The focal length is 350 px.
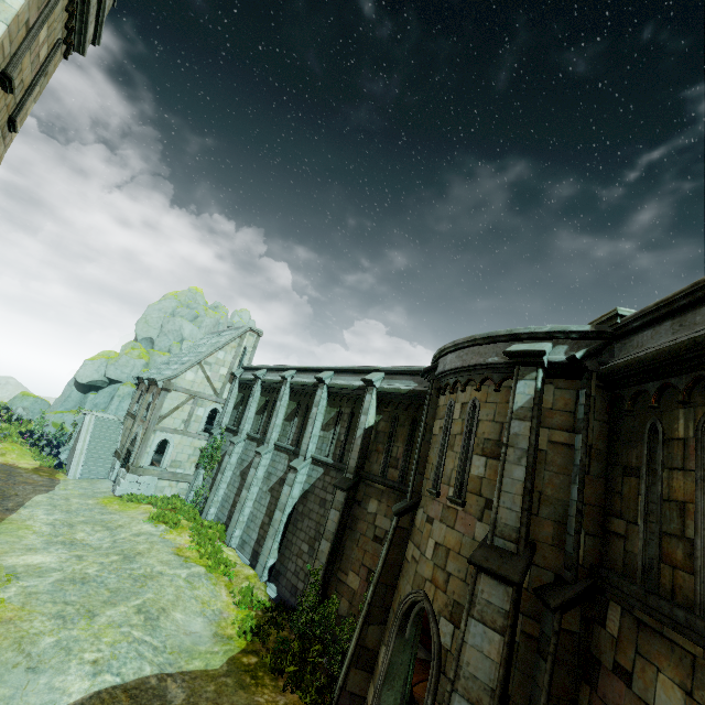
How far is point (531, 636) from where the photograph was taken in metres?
6.34

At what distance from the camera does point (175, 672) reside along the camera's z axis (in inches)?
367

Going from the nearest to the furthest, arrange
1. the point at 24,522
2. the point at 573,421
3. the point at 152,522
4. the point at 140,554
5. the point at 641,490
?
1. the point at 641,490
2. the point at 573,421
3. the point at 140,554
4. the point at 24,522
5. the point at 152,522

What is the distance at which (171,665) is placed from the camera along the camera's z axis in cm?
951

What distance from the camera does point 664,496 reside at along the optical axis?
522 centimetres

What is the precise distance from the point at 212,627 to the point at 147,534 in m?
7.27

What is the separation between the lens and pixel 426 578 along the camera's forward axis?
8414 mm

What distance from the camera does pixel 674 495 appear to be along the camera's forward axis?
5.06m

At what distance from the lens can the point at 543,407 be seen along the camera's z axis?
7629mm

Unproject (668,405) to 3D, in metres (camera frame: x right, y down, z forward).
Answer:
(4.96, 0.84, 5.54)

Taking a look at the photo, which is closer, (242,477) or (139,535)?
(139,535)

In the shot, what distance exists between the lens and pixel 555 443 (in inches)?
285

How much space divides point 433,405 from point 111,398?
116ft

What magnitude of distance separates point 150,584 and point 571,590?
1323 centimetres

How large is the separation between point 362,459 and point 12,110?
47.0 feet

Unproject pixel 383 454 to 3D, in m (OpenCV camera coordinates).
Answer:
(1.26, 4.09, 14.13)

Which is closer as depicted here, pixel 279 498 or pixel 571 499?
pixel 571 499

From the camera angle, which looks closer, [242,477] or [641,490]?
[641,490]

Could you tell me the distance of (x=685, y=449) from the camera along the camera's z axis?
505 centimetres

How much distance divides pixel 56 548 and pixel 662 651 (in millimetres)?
18606

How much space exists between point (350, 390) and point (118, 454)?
2009cm

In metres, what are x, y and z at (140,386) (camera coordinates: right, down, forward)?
(-17.77, 2.82, 29.55)

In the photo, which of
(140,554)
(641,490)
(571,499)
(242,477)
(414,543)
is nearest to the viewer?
(641,490)
